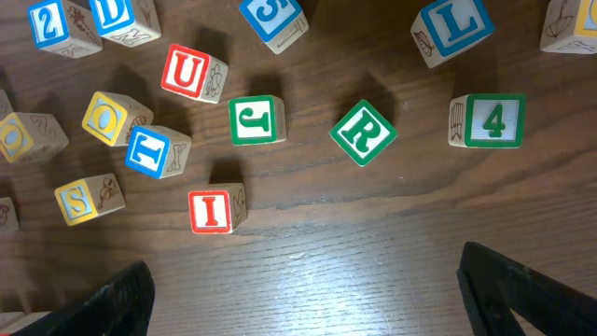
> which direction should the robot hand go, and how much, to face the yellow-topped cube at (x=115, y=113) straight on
0.127 m left, 0.018 m up
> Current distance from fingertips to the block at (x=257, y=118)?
0.119 m
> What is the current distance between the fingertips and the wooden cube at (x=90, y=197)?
0.198 m
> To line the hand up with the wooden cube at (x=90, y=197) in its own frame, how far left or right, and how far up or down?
0.153 m left, 0.042 m down
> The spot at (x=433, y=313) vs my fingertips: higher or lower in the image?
lower
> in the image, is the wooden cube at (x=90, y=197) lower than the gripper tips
no
